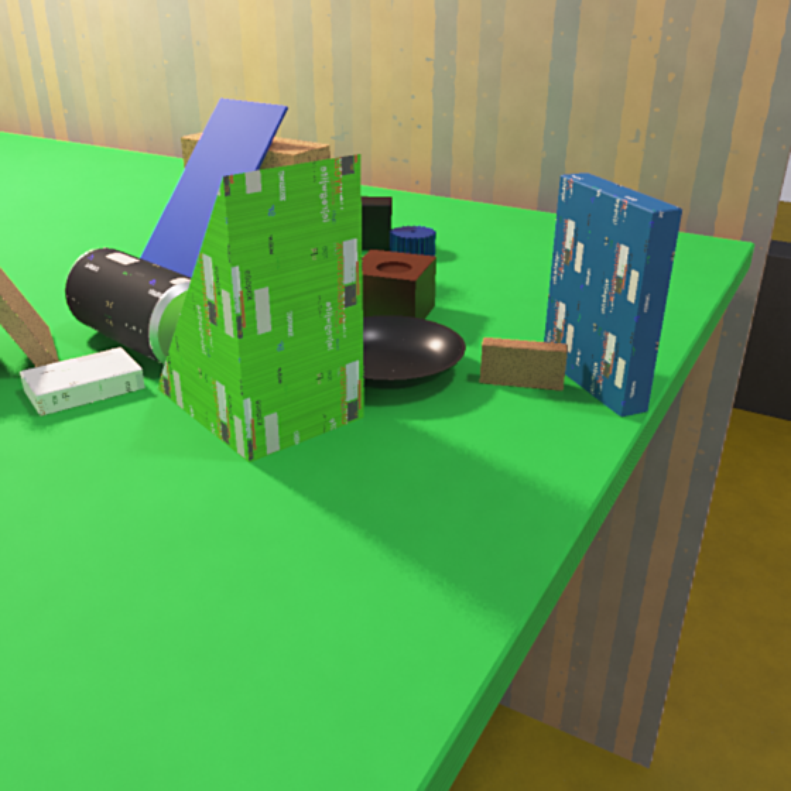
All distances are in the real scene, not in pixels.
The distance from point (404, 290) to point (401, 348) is 5 cm.
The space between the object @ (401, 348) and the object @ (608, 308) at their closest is 6 cm.
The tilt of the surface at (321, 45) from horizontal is 90°.
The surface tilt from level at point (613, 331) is 90°.
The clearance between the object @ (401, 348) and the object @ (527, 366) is 1 cm.
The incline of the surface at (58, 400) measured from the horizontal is 90°.
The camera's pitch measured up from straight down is 62°.
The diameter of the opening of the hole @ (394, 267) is 3 cm.
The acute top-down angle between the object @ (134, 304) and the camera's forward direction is 49°.
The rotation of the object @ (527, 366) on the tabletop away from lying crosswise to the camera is 11°.
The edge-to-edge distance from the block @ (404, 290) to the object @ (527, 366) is 9 cm.
